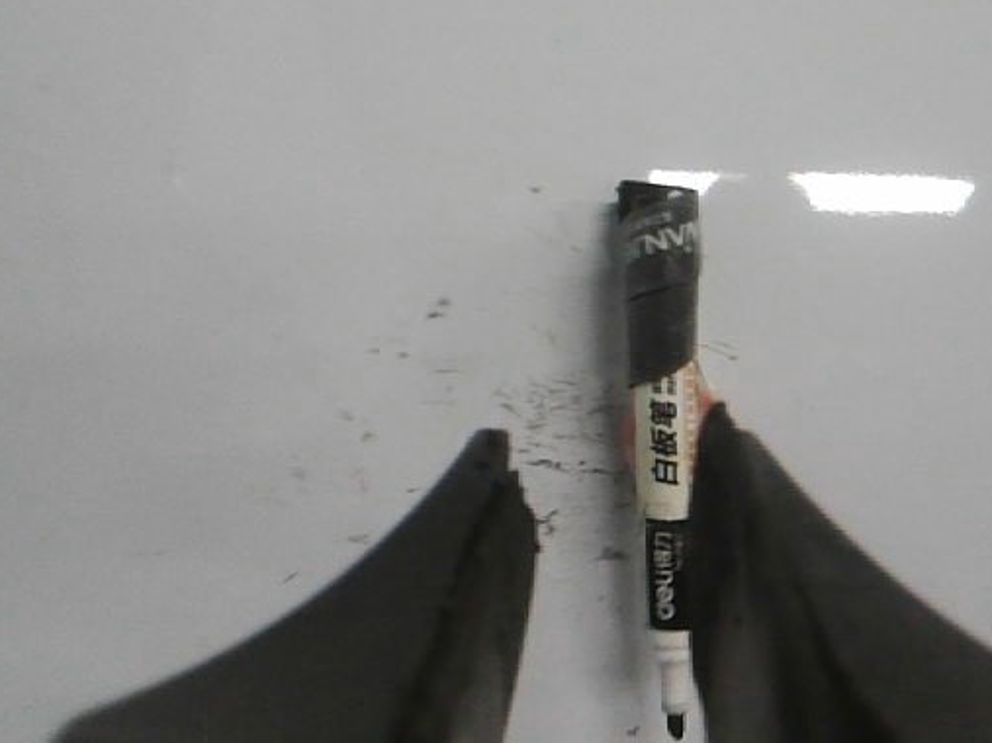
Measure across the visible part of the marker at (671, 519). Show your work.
Real size ≈ 13.7 cm
Opposite edges: (657, 185), (681, 736)
Apparent size = √((681 − 657)² + (736 − 185)²) = 552 px
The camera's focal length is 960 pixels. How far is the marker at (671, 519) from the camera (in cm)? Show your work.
Depth = focal length × real size ÷ apparent size = 960 × 13.7 ÷ 552 = 23.8 cm
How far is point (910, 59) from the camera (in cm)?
25.1
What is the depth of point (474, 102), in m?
0.248
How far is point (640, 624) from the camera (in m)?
0.261
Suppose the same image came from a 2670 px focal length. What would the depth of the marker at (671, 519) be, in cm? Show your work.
Depth = focal length × real size ÷ apparent size = 2670 × 13.7 ÷ 552 = 66.3 cm
